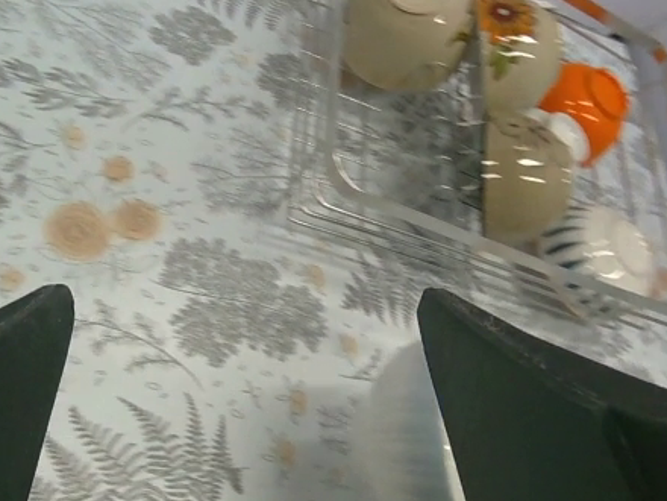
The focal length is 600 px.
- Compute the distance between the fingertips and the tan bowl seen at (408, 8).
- 37.4 cm
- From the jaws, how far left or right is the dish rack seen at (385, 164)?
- 12.0 cm to the right
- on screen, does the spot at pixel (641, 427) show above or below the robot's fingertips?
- below
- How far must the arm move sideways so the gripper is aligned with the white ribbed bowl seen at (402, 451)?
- 7.4 cm to the right
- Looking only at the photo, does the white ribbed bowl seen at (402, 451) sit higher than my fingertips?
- no
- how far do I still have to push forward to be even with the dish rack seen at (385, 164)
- 30.4 cm
